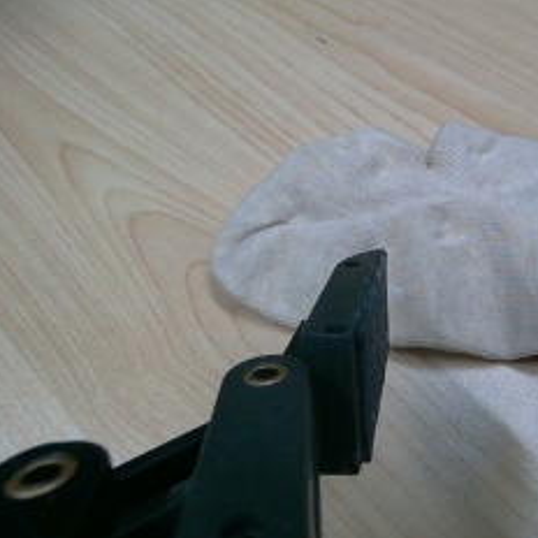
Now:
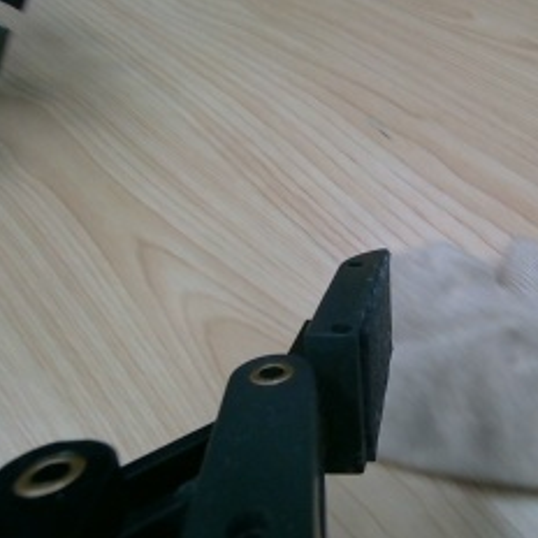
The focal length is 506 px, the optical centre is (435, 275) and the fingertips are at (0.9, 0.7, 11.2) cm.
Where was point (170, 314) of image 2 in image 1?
[92, 209]
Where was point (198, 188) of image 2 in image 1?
[125, 94]
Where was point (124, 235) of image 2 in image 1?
[45, 139]
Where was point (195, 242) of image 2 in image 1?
[121, 143]
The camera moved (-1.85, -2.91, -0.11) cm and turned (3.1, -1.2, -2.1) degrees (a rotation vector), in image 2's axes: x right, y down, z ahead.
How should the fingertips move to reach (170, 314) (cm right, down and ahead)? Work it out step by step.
In image 1: (92, 209)
Lens distortion: small
Corrected for the turn = (92, 209) rotated by (-3.1, 1.2, 2.1) degrees = (111, 225)
Shift in y = 225 - 314 = -89 px
Pixels from centre = 225 - 275 = -50 px
Depth = (focal length * move down - pixels from centre * move ahead) / shift = (506 * (-2.91) - (-50) * (-0.11)) / (-89) = (-1472.46 - 5.5) / (-89) = -1477.96 / (-89) = 16.6 cm
Right of the camera = (x - centre x) * depth / focal length = (170 - 435) * 16.6 / 506 = -8.7 cm
Down from the camera = (y - centre y) * depth / focal length = (314 - 275) * 16.6 / 506 = 1.3 cm
Offset = (right, down, depth) - fingertips = (-8.7, 1.3, 16.6) - (0.9, 0.7, 11.2) = (-9.6, 0.6, 5.4) cm
Would the fingertips close on that exact spot? no
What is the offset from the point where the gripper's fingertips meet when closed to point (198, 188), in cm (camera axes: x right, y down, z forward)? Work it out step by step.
In image 1: (125, 94)
Lens distortion: small
Corrected for the turn = (125, 94) rotated by (-3.1, 1.2, 2.1) degrees = (151, 116)
Shift in y = 116 - 188 = -72 px
Pixels from centre = 116 - 275 = -159 px
Depth = (focal length * move down - pixels from centre * move ahead) / shift = (506 * (-2.91) - (-159) * (-0.11)) / (-72) = (-1472.46 - 17.49) / (-72) = -1489.95 / (-72) = 20.7 cm
Right of the camera = (x - centre x) * depth / focal length = (198 - 435) * 20.7 / 506 = -9.7 cm
Down from the camera = (y - centre y) * depth / focal length = (188 - 275) * 20.7 / 506 = -3.6 cm
Offset = (right, down, depth) - fingertips = (-9.7, -3.6, 20.7) - (0.9, 0.7, 11.2) = (-10.6, -4.3, 9.5) cm
Would the fingertips close on that exact spot? no
